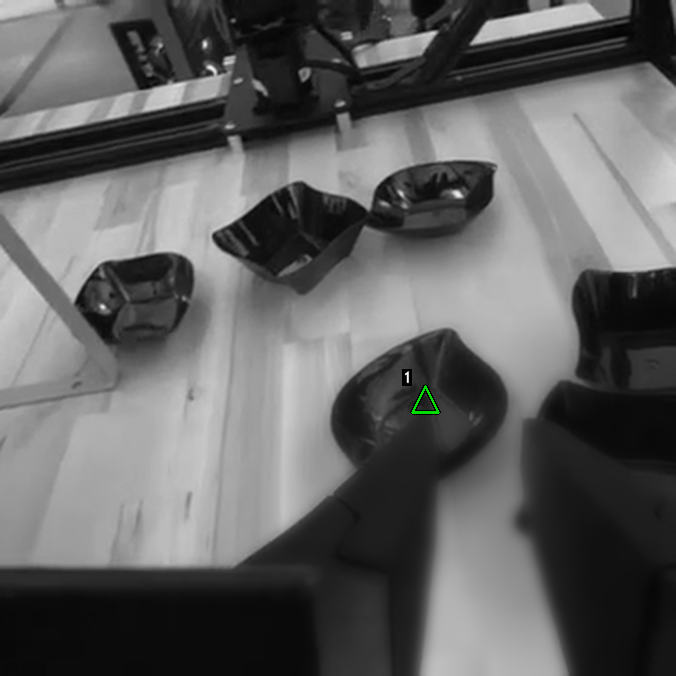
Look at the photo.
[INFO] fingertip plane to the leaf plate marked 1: 19.8 centimeters
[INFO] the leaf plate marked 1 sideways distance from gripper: Left: 1.2 centimeters
